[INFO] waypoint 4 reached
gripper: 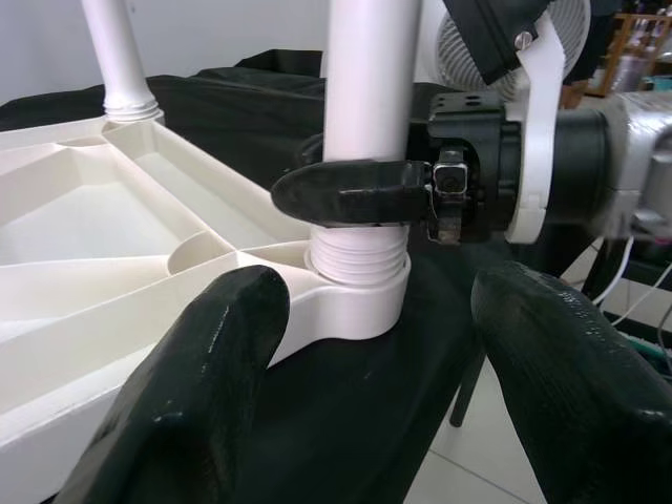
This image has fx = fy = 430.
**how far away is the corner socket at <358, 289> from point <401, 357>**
2.0 inches

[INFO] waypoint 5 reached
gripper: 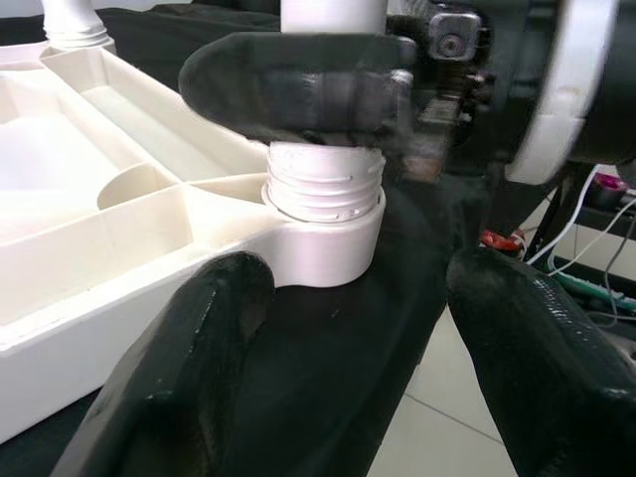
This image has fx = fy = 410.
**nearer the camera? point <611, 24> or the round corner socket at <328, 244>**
Point <611, 24>

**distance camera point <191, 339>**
2.4 inches

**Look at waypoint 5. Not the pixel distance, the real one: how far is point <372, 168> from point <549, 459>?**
3.8 inches

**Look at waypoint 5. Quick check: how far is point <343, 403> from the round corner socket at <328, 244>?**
2.2 inches

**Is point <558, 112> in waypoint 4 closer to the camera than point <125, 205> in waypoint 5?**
No

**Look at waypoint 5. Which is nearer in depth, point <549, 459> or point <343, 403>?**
Point <549, 459>

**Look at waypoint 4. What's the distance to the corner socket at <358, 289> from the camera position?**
8.1 inches

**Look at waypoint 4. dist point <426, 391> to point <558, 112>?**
5.6 inches

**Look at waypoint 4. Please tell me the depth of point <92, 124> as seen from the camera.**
14.8 inches

